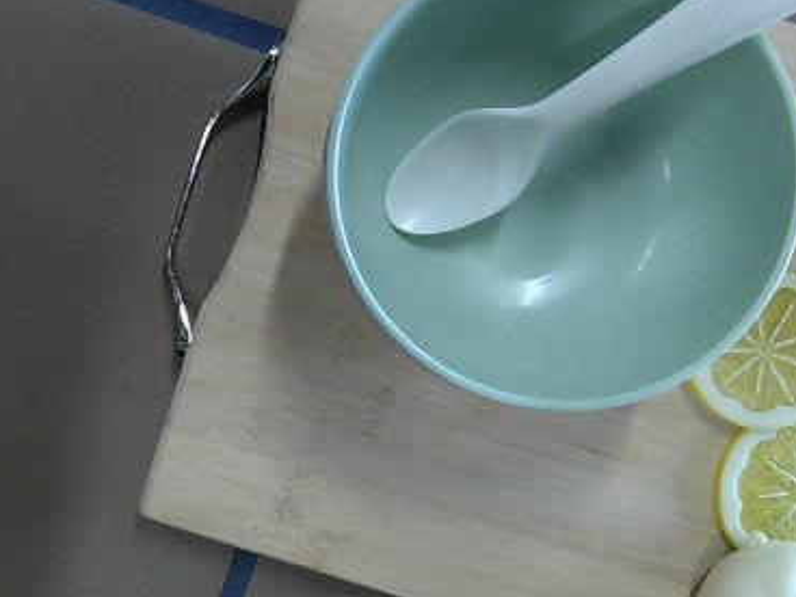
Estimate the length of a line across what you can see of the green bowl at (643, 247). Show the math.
Real size ≈ 13.5 cm
Edge pixels: (400, 8), (734, 341)
Size in the image = √((734 - 400)² + (341 - 8)²) = 472 px
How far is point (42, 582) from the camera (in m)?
0.368
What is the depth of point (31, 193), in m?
0.360
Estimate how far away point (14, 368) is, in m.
0.364
